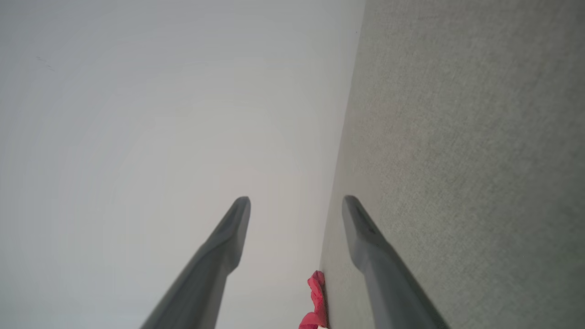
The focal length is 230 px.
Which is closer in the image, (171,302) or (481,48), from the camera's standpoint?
(171,302)

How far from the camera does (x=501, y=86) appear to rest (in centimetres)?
12.2

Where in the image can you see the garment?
(315,297)

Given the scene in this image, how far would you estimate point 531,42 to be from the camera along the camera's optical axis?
0.106m

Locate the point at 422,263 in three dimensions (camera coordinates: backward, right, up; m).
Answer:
(-0.189, 0.111, -0.086)

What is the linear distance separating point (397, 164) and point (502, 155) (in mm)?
104

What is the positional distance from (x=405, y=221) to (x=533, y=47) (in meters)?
0.156

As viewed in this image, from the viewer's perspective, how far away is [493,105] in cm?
12.7

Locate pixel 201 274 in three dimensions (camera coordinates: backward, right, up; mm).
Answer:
(-70, -28, -35)

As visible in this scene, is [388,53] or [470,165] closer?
[470,165]

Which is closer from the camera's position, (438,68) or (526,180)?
(526,180)

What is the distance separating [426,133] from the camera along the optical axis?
18.3cm

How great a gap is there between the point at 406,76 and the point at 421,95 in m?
0.034

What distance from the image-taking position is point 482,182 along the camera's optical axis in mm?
135

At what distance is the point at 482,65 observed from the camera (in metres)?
0.133

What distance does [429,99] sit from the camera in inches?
7.08

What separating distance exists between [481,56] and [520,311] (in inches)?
5.84

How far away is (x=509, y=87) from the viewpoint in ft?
0.389
